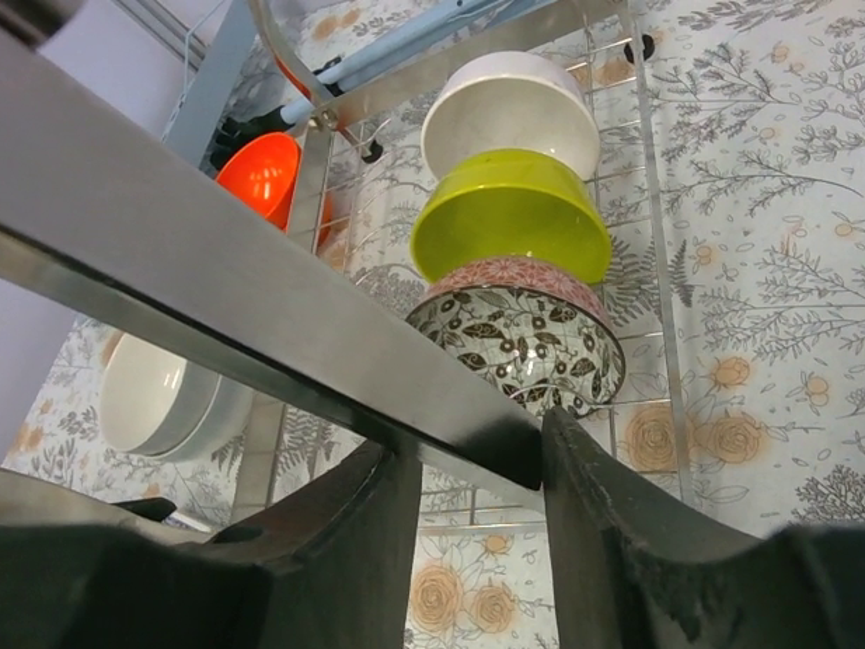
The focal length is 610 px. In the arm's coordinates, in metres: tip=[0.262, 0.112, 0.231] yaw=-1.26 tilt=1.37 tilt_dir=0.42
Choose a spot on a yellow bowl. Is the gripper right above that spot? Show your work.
Yellow bowl: pixel (509, 206)
Going straight down, the gripper lands at: (480, 418)
Gap right in the image ≈ -0.041 m (as if seen from straight overhead; perspective puts the point's pixel right of the landing spot)
Gap up in the image ≈ 0.158 m
Image right, in the arm's axes = (cos(yaw), sin(yaw)) = (cos(-1.26), sin(-1.26)) = (0.306, -0.952)
Image up, in the arm's axes = (-sin(yaw), cos(yaw)) = (0.952, 0.306)
Move = gap right × image right + gap up × image up = -0.041 × (0.306, -0.952) + 0.158 × (0.952, 0.306) = (0.138, 0.087) m
Goal = tip + move = (0.262, 0.112) + (0.138, 0.087) = (0.400, 0.199) m
Distance to move = √(0.138² + 0.087²) = 0.163 m
Lined up (within 0.02 m)? 0.163 ≥ 0.02, so no
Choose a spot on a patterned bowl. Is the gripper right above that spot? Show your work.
Patterned bowl: pixel (529, 342)
Going straight down, the gripper lands at: (480, 418)
Gap right in the image ≈ -0.036 m (as if seen from straight overhead; perspective puts the point's pixel right of the landing spot)
Gap up in the image ≈ 0.079 m
Image right, in the arm's axes = (cos(yaw), sin(yaw)) = (cos(-1.26), sin(-1.26)) = (0.306, -0.952)
Image up, in the arm's axes = (-sin(yaw), cos(yaw)) = (0.952, 0.306)
Move = gap right × image right + gap up × image up = -0.036 × (0.306, -0.952) + 0.079 × (0.952, 0.306) = (0.064, 0.058) m
Goal = tip + move = (0.262, 0.112) + (0.064, 0.058) = (0.326, 0.170) m
Distance to move = √(0.064² + 0.058²) = 0.086 m
Lined up (within 0.02 m)? 0.086 ≥ 0.02, so no
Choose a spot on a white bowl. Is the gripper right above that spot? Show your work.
White bowl: pixel (509, 105)
Going straight down, the gripper lands at: (480, 418)
Gap right in the image ≈ -0.042 m (as if seen from straight overhead; perspective puts the point's pixel right of the landing spot)
Gap up in the image ≈ 0.241 m
Image right, in the arm's axes = (cos(yaw), sin(yaw)) = (cos(-1.26), sin(-1.26)) = (0.306, -0.952)
Image up, in the arm's axes = (-sin(yaw), cos(yaw)) = (0.952, 0.306)
Move = gap right × image right + gap up × image up = -0.042 × (0.306, -0.952) + 0.241 × (0.952, 0.306) = (0.217, 0.114) m
Goal = tip + move = (0.262, 0.112) + (0.217, 0.114) = (0.479, 0.226) m
Distance to move = √(0.217² + 0.114²) = 0.245 m
Lined up (within 0.02 m)? 0.245 ≥ 0.02, so no
